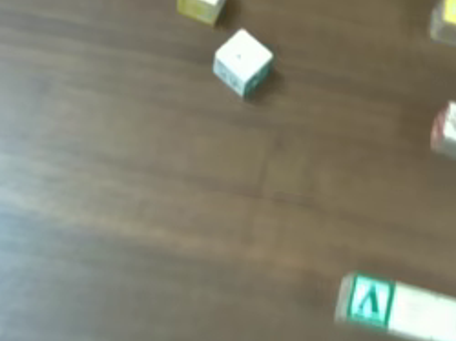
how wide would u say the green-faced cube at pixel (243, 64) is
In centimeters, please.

3.9 cm.

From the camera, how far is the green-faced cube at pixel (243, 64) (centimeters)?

42.4 cm.

